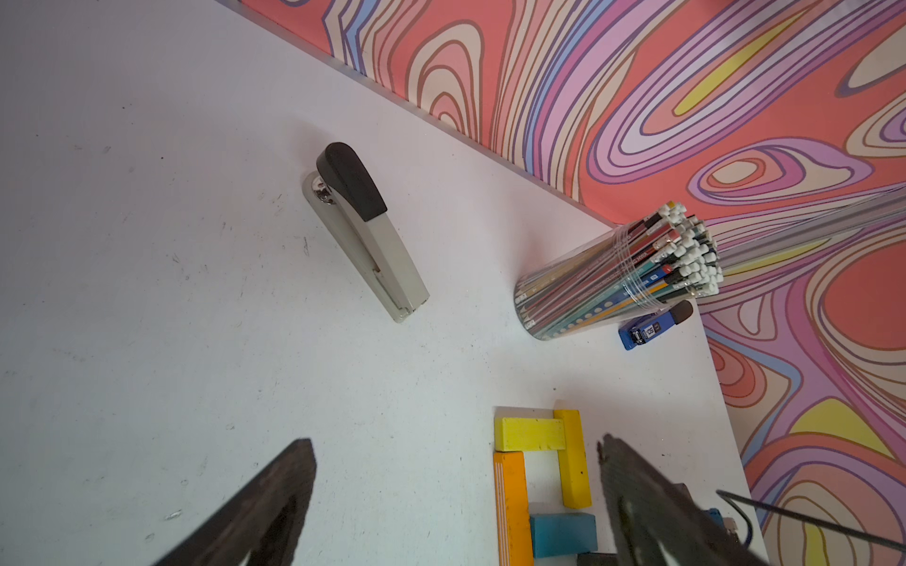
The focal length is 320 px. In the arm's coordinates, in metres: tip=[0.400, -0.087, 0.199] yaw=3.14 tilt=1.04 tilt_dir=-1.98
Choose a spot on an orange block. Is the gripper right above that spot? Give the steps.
Orange block: at (514, 533)
Spot straight below the gripper: (315, 448)
Offset right in the image ~ 0.176 m
Offset up in the image ~ -0.065 m
Image right, in the arm's axes = (cos(yaw), sin(yaw)) = (cos(3.14), sin(3.14)) = (-1.000, 0.002)
Image up, in the arm's axes = (-sin(yaw), cos(yaw)) = (-0.002, -1.000)
Move = offset right * image right + offset up * image up = 0.176 * (-1.000, 0.002) + (-0.065) * (-0.002, -1.000) = (-0.176, 0.065) m
Goal = tip + move = (0.400, -0.087) + (-0.176, 0.065) = (0.224, -0.022) m
Distance to move = sqrt((-0.176)**2 + 0.065**2) = 0.188 m
Lined up (within 0.02 m)? 0.188 >= 0.02, so no
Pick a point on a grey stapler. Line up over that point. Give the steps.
Grey stapler: at (341, 193)
Spot straight below the gripper: (315, 448)
Offset right in the image ~ -0.022 m (as if seen from straight overhead; perspective puts the point's pixel right of the landing spot)
Offset up in the image ~ 0.173 m
Image right, in the arm's axes = (cos(yaw), sin(yaw)) = (cos(3.14), sin(3.14)) = (-1.000, 0.002)
Image up, in the arm's axes = (-sin(yaw), cos(yaw)) = (-0.002, -1.000)
Move = offset right * image right + offset up * image up = -0.022 * (-1.000, 0.002) + 0.173 * (-0.002, -1.000) = (0.022, -0.173) m
Goal = tip + move = (0.400, -0.087) + (0.022, -0.173) = (0.422, -0.260) m
Distance to move = sqrt(0.022**2 + (-0.173)**2) = 0.174 m
Lined up before moving (within 0.02 m)? 0.174 >= 0.02, so no
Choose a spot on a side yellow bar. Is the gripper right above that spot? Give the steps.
Side yellow bar: at (574, 466)
Spot straight below the gripper: (315, 448)
Offset right in the image ~ 0.263 m
Offset up in the image ~ -0.019 m
Image right, in the arm's axes = (cos(yaw), sin(yaw)) = (cos(3.14), sin(3.14)) = (-1.000, 0.002)
Image up, in the arm's axes = (-sin(yaw), cos(yaw)) = (-0.002, -1.000)
Move = offset right * image right + offset up * image up = 0.263 * (-1.000, 0.002) + (-0.019) * (-0.002, -1.000) = (-0.263, 0.020) m
Goal = tip + move = (0.400, -0.087) + (-0.263, 0.020) = (0.137, -0.067) m
Distance to move = sqrt((-0.263)**2 + 0.020**2) = 0.264 m
Lined up (within 0.02 m)? 0.264 >= 0.02, so no
